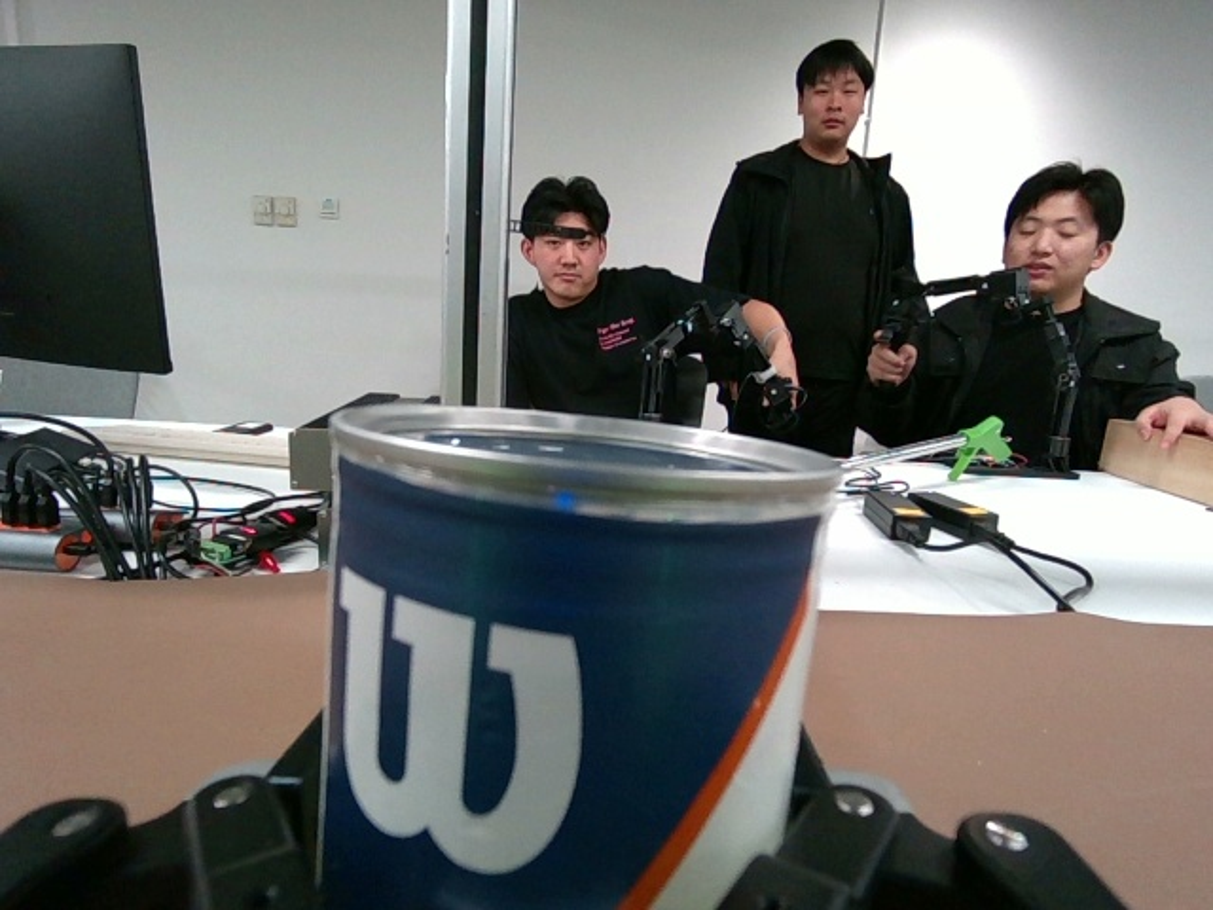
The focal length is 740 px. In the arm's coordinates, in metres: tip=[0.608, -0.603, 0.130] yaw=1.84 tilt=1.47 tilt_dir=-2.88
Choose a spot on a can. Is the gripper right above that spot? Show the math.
Can: pixel (575, 617)
Going straight down, the gripper lands at: (566, 741)
Offset right in the image ≈ 0.003 m
Offset up in the image ≈ -0.073 m (measured parallel to the ground, though from here the point appears above the landing spot)
Image right, in the arm's axes = (cos(yaw), sin(yaw)) = (cos(1.84), sin(1.84)) = (-0.266, 0.964)
Image up, in the arm's axes = (-sin(yaw), cos(yaw)) = (-0.964, -0.266)
Move = offset right × image right + offset up × image up = 0.003 × (-0.266, 0.964) + (-0.073) × (-0.964, -0.266) = (0.070, 0.022) m
Goal = tip + move = (0.608, -0.603) + (0.070, 0.022) = (0.678, -0.581) m
Distance to move = √(0.070² + 0.022²) = 0.073 m
Lined up (within 0.02 m)? 0.073 ≥ 0.02, so no
